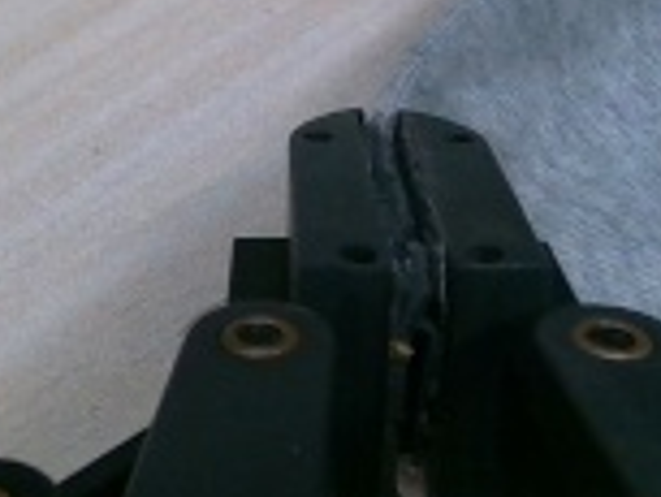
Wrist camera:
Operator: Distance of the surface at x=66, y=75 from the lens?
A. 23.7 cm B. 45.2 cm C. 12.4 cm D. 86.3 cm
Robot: C. 12.4 cm
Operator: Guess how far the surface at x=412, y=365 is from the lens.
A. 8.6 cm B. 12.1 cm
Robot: A. 8.6 cm
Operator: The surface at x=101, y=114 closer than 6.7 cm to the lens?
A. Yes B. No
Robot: B. No
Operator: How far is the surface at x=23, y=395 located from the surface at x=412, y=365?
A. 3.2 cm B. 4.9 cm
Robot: B. 4.9 cm
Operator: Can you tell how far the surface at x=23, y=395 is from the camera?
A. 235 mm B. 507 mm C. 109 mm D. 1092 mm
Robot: C. 109 mm
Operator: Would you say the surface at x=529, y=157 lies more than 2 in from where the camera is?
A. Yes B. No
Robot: A. Yes
